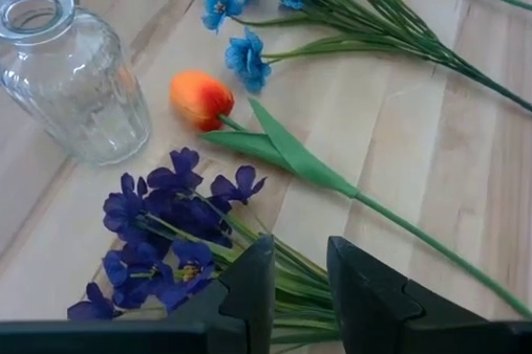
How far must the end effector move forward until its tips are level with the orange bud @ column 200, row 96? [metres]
0.128 metres

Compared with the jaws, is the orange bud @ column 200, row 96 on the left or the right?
left

